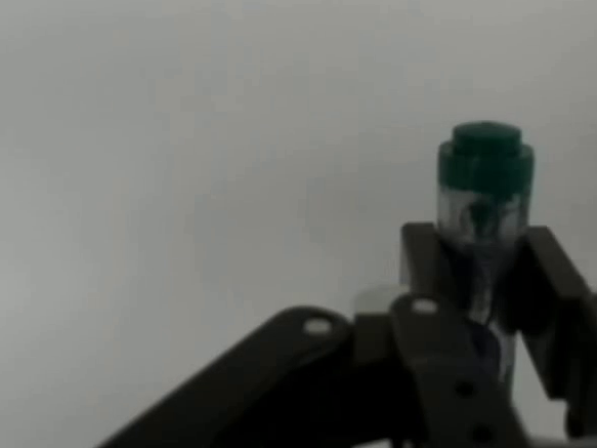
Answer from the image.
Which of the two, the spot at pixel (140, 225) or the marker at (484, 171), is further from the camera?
spot at pixel (140, 225)
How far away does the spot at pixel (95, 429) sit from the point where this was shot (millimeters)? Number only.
295
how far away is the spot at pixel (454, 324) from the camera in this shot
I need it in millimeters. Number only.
123
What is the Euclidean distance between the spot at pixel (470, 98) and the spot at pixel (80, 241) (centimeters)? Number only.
14.5
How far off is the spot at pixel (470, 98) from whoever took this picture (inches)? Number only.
9.8
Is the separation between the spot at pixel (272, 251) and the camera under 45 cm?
Yes.
